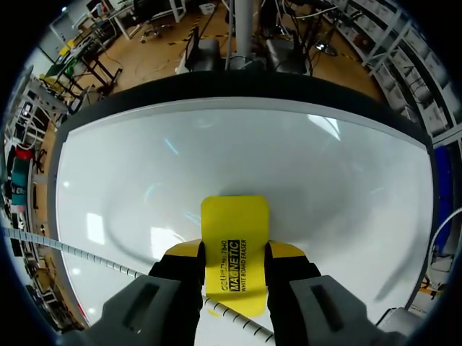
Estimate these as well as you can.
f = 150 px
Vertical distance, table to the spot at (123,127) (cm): 0.0
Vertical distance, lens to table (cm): 13.4
